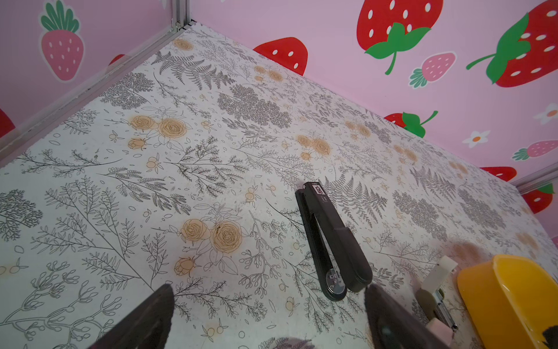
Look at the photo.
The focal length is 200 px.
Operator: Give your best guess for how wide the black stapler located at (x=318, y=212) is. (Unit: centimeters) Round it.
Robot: 6
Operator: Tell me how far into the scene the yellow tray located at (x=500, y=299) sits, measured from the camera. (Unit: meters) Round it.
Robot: 0.27
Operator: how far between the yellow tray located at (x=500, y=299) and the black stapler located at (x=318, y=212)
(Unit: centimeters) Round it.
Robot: 28
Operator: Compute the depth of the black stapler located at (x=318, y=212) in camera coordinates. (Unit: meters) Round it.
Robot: 0.27
